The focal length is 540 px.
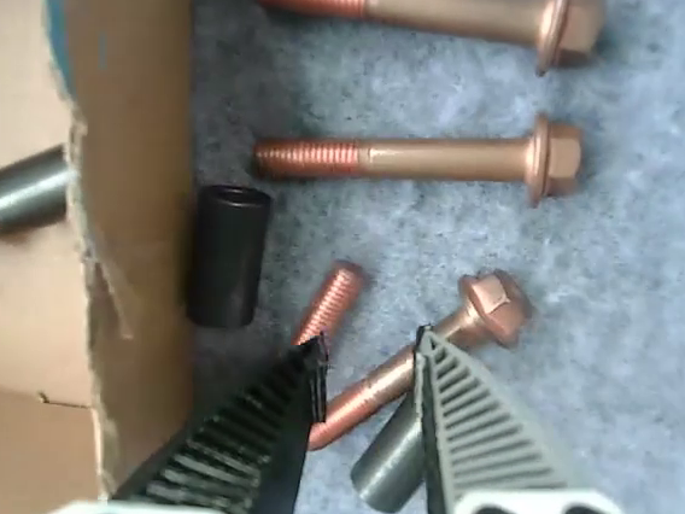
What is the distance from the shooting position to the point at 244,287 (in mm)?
141

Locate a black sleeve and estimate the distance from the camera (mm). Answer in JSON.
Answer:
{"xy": [228, 256], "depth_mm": 137}

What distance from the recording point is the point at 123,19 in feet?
0.334

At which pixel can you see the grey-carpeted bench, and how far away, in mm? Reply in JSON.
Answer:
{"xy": [648, 340], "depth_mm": 135}

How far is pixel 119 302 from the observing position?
0.360 feet

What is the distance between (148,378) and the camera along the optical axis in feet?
0.421

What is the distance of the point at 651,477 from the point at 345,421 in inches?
3.34

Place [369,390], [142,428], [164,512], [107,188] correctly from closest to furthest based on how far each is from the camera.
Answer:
[164,512] < [107,188] < [142,428] < [369,390]

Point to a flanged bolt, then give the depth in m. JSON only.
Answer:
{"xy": [472, 317], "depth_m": 0.133}

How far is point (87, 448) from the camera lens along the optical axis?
0.159 m

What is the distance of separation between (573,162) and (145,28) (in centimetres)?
9.1

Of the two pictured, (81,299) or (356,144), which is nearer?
(356,144)

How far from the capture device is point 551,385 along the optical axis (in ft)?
0.472

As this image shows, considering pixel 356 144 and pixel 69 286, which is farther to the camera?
pixel 69 286

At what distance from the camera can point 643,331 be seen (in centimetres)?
13.5

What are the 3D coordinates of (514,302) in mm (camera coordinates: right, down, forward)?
(41, 11, 129)

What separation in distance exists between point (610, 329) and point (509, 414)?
0.060m

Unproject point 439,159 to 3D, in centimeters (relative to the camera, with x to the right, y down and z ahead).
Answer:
(2.2, -2.2, 12.4)

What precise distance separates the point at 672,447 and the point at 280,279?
0.375 feet

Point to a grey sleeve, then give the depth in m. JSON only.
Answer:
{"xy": [388, 462], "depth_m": 0.143}

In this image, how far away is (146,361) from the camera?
12.6 centimetres
